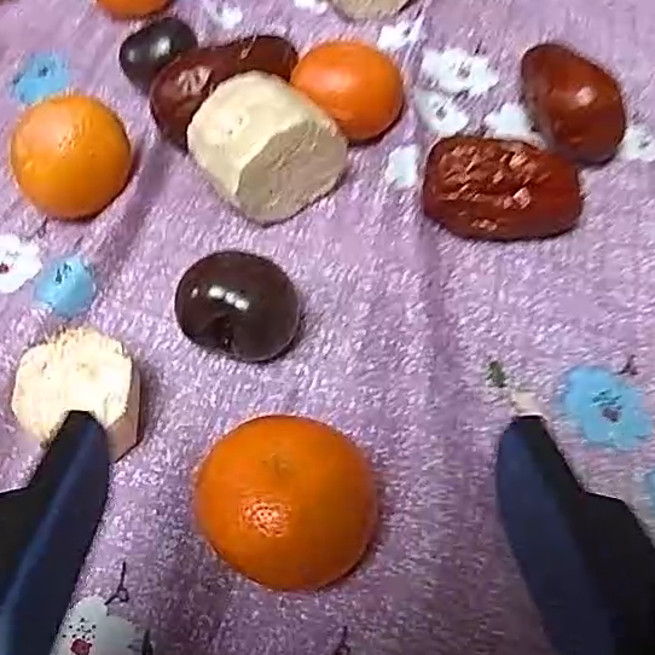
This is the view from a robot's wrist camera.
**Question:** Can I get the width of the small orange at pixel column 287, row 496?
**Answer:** The small orange at pixel column 287, row 496: about 1.4 inches.

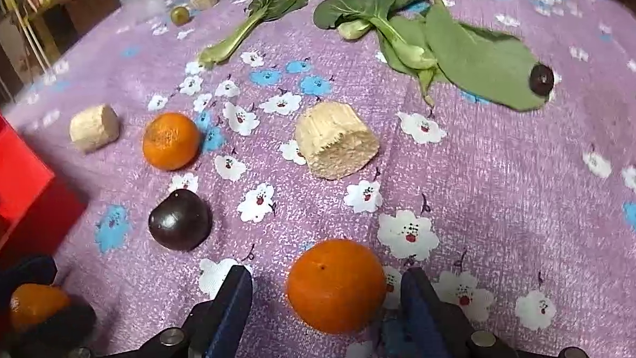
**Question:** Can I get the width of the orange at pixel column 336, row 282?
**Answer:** The orange at pixel column 336, row 282: about 1.3 inches.

